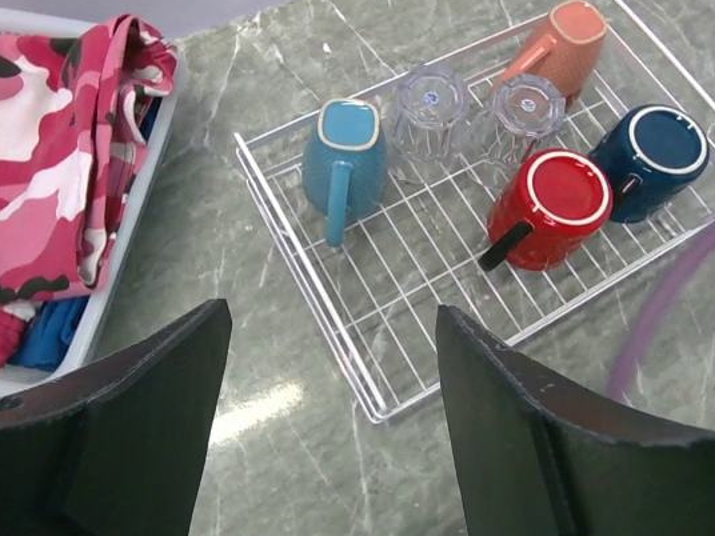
Q1. Check whether the width of the blue mug at (344, 163) is under 7 inches. Return JSON.
A1. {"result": true}

Q2. Tell me how long the red glazed mug at (555, 203) is, end to end. Report lengths in inches. Return JSON.
A2. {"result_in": 5.1}

Q3. Depth estimate for the salmon mug at (563, 46), please. Report lengths in inches. Return JSON.
A3. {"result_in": 18.7}

Q4. The blue mug at (344, 163) is how far from the camera? Report lengths in inches. Return JSON.
A4. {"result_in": 16.8}

Q5. How wide does the hand have to open to take the red glazed mug at (555, 203)? Report lengths in inches. Return JSON.
A5. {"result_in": 3.2}

Q6. What's the depth of the red glazed mug at (555, 203) in this frame? Report lengths in inches. Return JSON.
A6. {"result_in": 16.9}

